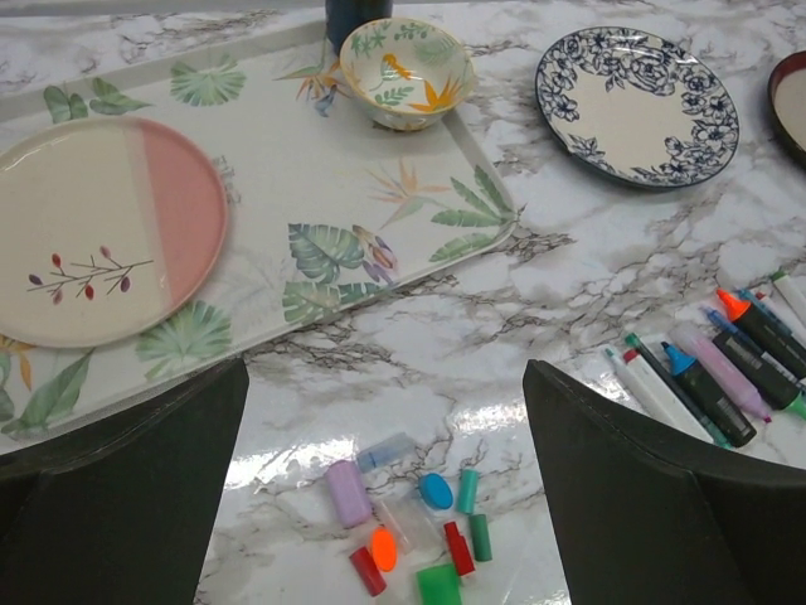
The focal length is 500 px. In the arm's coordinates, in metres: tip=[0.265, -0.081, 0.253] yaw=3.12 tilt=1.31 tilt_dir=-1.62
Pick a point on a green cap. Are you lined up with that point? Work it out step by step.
Green cap: pixel (480, 535)
Where the gripper would land if it went straight down: (365, 466)
Gap right in the image ~ 0.081 m
Gap up in the image ~ -0.045 m
Image right, in the arm's axes = (cos(yaw), sin(yaw)) = (cos(3.12), sin(3.12)) = (-1.000, 0.022)
Image up, in the arm's axes = (-sin(yaw), cos(yaw)) = (-0.022, -1.000)
Move = gap right * image right + gap up * image up = 0.081 * (-1.000, 0.022) + (-0.045) * (-0.022, -1.000) = (-0.080, 0.047) m
Target = tip + move = (0.265, -0.081) + (-0.080, 0.047) = (0.185, -0.034) m
Distance to move = sqrt((-0.080)**2 + 0.047**2) = 0.093 m
Lined up (within 0.02 m)? 0.093 >= 0.02, so no
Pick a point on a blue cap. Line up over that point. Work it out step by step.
Blue cap: pixel (681, 362)
Where the gripper would land if it went straight down: (365, 466)
Gap right in the image ~ 0.257 m
Gap up in the image ~ 0.084 m
Image right, in the arm's axes = (cos(yaw), sin(yaw)) = (cos(3.12), sin(3.12)) = (-1.000, 0.022)
Image up, in the arm's axes = (-sin(yaw), cos(yaw)) = (-0.022, -1.000)
Move = gap right * image right + gap up * image up = 0.257 * (-1.000, 0.022) + 0.084 * (-0.022, -1.000) = (-0.259, -0.078) m
Target = tip + move = (0.265, -0.081) + (-0.259, -0.078) = (0.006, -0.159) m
Distance to move = sqrt((-0.259)**2 + (-0.078)**2) = 0.270 m
Lined up already (within 0.02 m)? 0.270 >= 0.02, so no
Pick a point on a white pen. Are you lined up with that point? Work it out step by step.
White pen: pixel (634, 372)
Where the gripper would land if it went straight down: (365, 466)
Gap right in the image ~ 0.220 m
Gap up in the image ~ 0.078 m
Image right, in the arm's axes = (cos(yaw), sin(yaw)) = (cos(3.12), sin(3.12)) = (-1.000, 0.022)
Image up, in the arm's axes = (-sin(yaw), cos(yaw)) = (-0.022, -1.000)
Move = gap right * image right + gap up * image up = 0.220 * (-1.000, 0.022) + 0.078 * (-0.022, -1.000) = (-0.222, -0.073) m
Target = tip + move = (0.265, -0.081) + (-0.222, -0.073) = (0.043, -0.154) m
Distance to move = sqrt((-0.222)**2 + (-0.073)**2) = 0.234 m
Lined up (within 0.02 m)? 0.234 >= 0.02, so no
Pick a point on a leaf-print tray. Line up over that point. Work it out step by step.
Leaf-print tray: pixel (350, 208)
Where the gripper would land if it went straight down: (365, 466)
Gap right in the image ~ -0.021 m
Gap up in the image ~ 0.219 m
Image right, in the arm's axes = (cos(yaw), sin(yaw)) = (cos(3.12), sin(3.12)) = (-1.000, 0.022)
Image up, in the arm's axes = (-sin(yaw), cos(yaw)) = (-0.022, -1.000)
Move = gap right * image right + gap up * image up = -0.021 * (-1.000, 0.022) + 0.219 * (-0.022, -1.000) = (0.016, -0.219) m
Target = tip + move = (0.265, -0.081) + (0.016, -0.219) = (0.281, -0.300) m
Distance to move = sqrt(0.016**2 + (-0.219)**2) = 0.220 m
Lined up already (within 0.02 m)? 0.220 >= 0.02, so no
